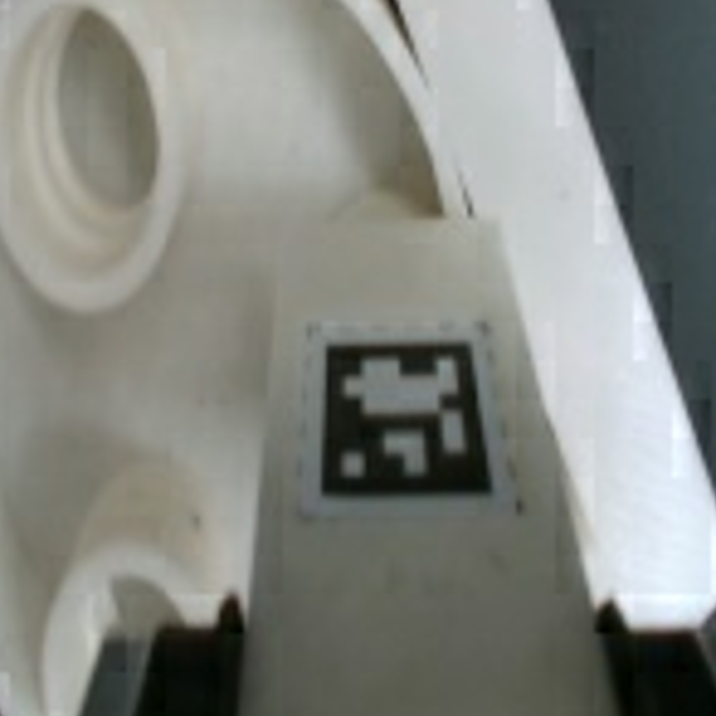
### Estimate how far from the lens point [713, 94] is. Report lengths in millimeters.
158 millimeters

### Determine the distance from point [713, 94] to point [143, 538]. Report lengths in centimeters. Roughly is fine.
13 centimeters

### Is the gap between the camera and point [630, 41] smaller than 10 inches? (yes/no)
Yes

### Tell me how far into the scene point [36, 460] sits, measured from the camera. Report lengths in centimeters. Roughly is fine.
16 centimeters

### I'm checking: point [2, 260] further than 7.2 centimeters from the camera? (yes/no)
Yes

